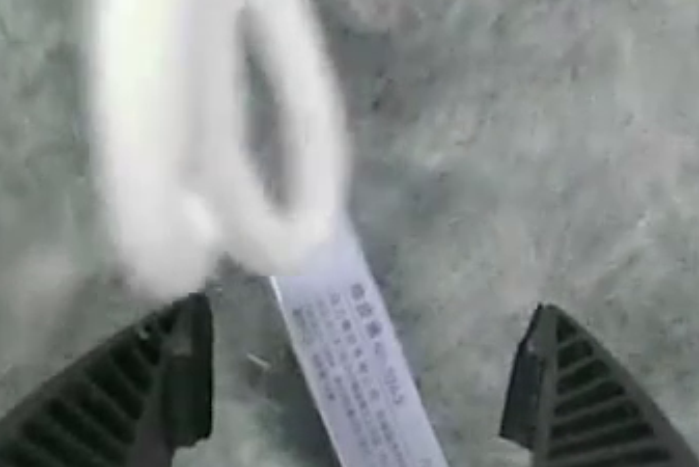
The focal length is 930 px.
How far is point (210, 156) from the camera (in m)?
0.163
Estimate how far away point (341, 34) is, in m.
0.167
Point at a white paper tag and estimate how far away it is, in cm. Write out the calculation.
Pixel: (380, 453)
Edges: (326, 430), (417, 394)
Size in the image = sqrt((417 - 326)^2 + (430 - 394)^2) = 98 px
Actual size ≈ 1.6 cm
Depth = focal length * actual size / size in the image = 930 * 1.6 / 98 = 15.2 cm
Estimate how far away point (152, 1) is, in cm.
16.5
